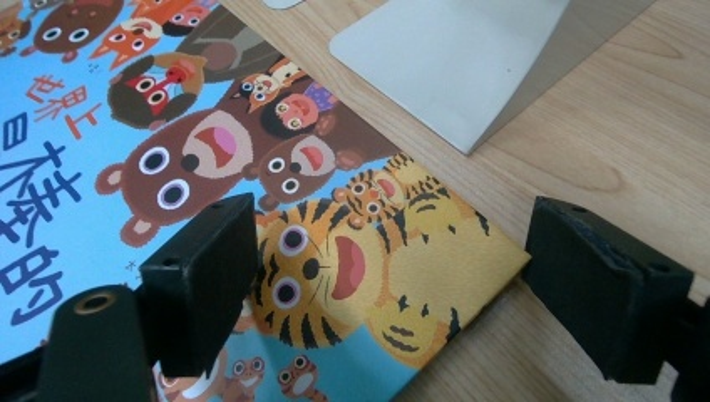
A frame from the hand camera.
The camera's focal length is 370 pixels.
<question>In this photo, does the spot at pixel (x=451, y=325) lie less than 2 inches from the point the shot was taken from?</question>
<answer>no</answer>
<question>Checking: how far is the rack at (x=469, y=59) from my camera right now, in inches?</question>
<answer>roughly 5.7 inches</answer>
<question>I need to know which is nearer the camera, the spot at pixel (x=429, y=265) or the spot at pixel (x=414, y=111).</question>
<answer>the spot at pixel (x=429, y=265)</answer>
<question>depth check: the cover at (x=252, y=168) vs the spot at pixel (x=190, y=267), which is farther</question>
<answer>the cover at (x=252, y=168)</answer>
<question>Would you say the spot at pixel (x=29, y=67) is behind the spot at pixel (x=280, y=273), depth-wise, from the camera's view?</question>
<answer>yes</answer>
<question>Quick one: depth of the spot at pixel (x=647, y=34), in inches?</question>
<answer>roughly 5.5 inches</answer>
